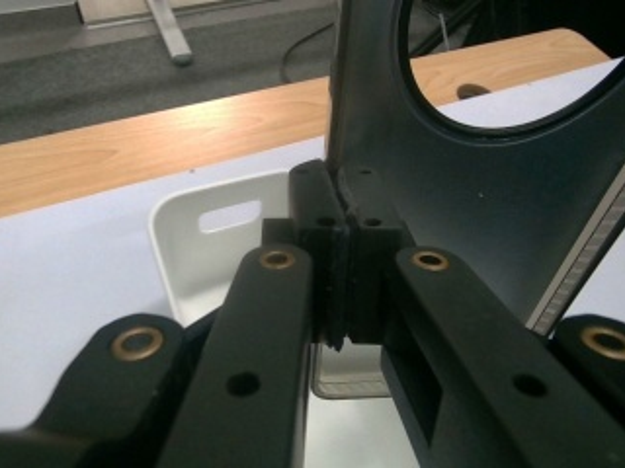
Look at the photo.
Looking at this photo, what's the depth of the point at (608, 127), in cm? Digits only. Answer: 12.1
Locate a long white bin and estimate the distance from the camera (cm). Answer None if you can't see it. Answer: (180, 254), 26.3 centimeters
Less than 70 centimeters between the lens and the point at (260, 78)? (Y/N) Answer: N
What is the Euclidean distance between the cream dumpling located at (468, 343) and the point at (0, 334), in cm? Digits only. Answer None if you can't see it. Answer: None
